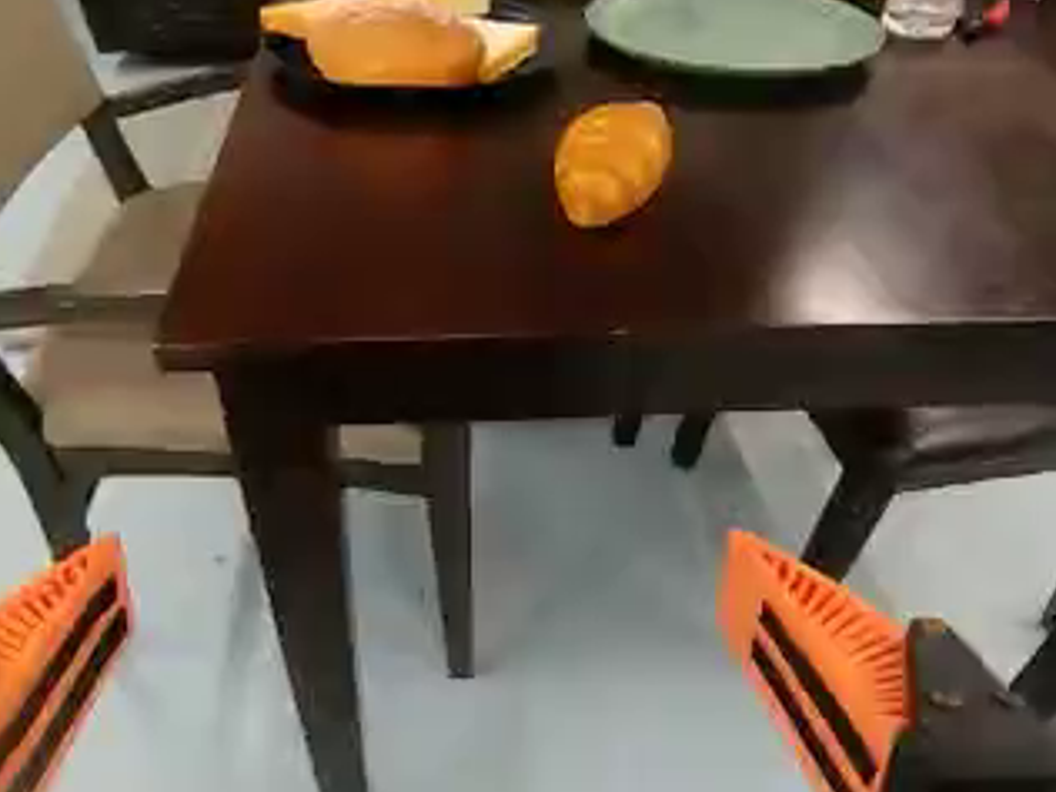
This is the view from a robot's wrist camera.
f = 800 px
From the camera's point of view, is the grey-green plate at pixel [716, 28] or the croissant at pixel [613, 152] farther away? My answer is the grey-green plate.
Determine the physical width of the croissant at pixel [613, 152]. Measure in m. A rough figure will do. Approximately 0.06 m.
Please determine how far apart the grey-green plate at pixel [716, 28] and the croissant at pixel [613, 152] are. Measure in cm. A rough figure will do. They're about 37 cm apart.
